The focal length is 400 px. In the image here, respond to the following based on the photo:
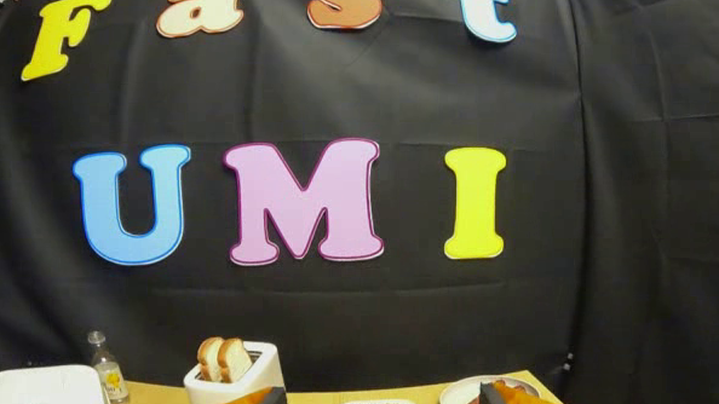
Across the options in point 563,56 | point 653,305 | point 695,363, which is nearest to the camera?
point 695,363

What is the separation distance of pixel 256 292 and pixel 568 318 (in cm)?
86.4

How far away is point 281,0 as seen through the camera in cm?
90.2

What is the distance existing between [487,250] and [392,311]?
0.967ft

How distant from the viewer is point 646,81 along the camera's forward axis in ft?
2.680

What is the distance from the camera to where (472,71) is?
0.978 meters

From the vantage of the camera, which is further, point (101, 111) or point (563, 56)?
point (563, 56)

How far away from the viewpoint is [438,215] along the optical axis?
0.929 metres

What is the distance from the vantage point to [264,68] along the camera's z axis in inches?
34.73

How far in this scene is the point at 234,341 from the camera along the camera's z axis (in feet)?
1.997

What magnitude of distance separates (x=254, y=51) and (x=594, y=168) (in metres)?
1.007

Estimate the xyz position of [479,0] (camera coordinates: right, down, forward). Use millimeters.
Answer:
(359, -712, 1006)

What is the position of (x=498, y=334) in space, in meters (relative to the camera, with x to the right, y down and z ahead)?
(0.365, 0.397, 0.926)

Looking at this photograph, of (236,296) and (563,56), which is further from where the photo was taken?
(563,56)

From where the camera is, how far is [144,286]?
0.810m

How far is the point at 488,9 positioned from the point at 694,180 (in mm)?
811

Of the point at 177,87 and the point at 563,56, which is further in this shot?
the point at 563,56

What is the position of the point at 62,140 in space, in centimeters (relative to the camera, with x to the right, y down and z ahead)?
(-75.9, -18.6, 75.9)

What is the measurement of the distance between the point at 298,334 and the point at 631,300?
0.874 meters

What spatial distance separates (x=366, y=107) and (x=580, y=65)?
2.486ft

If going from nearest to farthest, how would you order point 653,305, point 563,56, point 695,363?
1. point 695,363
2. point 653,305
3. point 563,56

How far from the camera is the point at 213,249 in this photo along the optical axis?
85.0 cm

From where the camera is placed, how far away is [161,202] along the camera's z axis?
2.702ft
